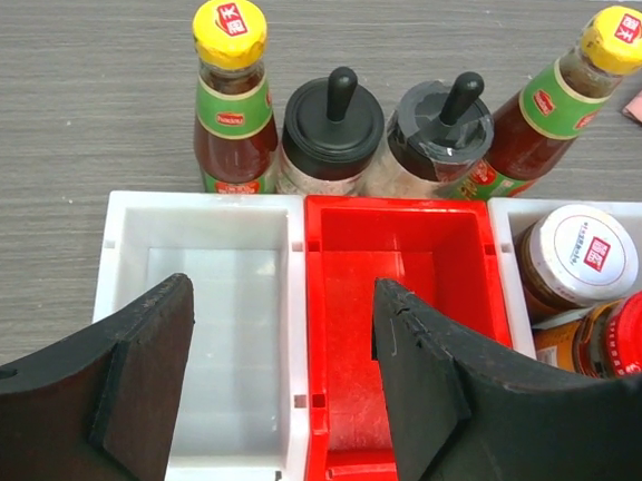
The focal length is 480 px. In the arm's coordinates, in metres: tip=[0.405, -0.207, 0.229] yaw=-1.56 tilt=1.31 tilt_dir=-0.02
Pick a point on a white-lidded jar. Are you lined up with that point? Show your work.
White-lidded jar: pixel (576, 252)
Where the gripper would land if lowered straight down: (256, 379)
Offset right in the picture ≈ 0.182 m
Offset up in the picture ≈ 0.060 m
Picture right, in the arm's axes = (cos(yaw), sin(yaw)) = (cos(-1.56), sin(-1.56)) = (0.011, -1.000)
Picture up, in the arm's axes = (-sin(yaw), cos(yaw)) = (1.000, 0.011)
Move = offset right * picture right + offset up * picture up = 0.182 * (0.011, -1.000) + 0.060 * (1.000, 0.011) = (0.062, -0.181) m
Target = tip + move = (0.405, -0.207) + (0.062, -0.181) = (0.467, -0.388) m
Length of the move = sqrt(0.062^2 + (-0.181)^2) = 0.191 m
Lined up (within 0.02 m)? 0.191 >= 0.02, so no
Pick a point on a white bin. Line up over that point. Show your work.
White bin: pixel (225, 238)
Where the gripper would land if lowered straight down: (256, 379)
Offset right in the picture ≈ -0.026 m
Offset up in the picture ≈ 0.093 m
Picture right, in the arm's axes = (cos(yaw), sin(yaw)) = (cos(-1.56), sin(-1.56)) = (0.011, -1.000)
Picture up, in the arm's axes = (-sin(yaw), cos(yaw)) = (1.000, 0.011)
Move = offset right * picture right + offset up * picture up = -0.026 * (0.011, -1.000) + 0.093 * (1.000, 0.011) = (0.093, 0.027) m
Target = tip + move = (0.405, -0.207) + (0.093, 0.027) = (0.498, -0.180) m
Length of the move = sqrt(0.093^2 + 0.027^2) = 0.097 m
Lined up already (within 0.02 m)? 0.097 >= 0.02, so no
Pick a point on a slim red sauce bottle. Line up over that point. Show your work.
Slim red sauce bottle: pixel (541, 120)
Where the gripper would land if lowered straight down: (256, 379)
Offset right in the picture ≈ 0.152 m
Offset up in the picture ≈ 0.125 m
Picture right, in the arm's axes = (cos(yaw), sin(yaw)) = (cos(-1.56), sin(-1.56)) = (0.011, -1.000)
Picture up, in the arm's axes = (-sin(yaw), cos(yaw)) = (1.000, 0.011)
Move = offset right * picture right + offset up * picture up = 0.152 * (0.011, -1.000) + 0.125 * (1.000, 0.011) = (0.127, -0.151) m
Target = tip + move = (0.405, -0.207) + (0.127, -0.151) = (0.532, -0.358) m
Length of the move = sqrt(0.127^2 + (-0.151)^2) = 0.197 m
Lined up already (within 0.02 m)? 0.197 >= 0.02, so no
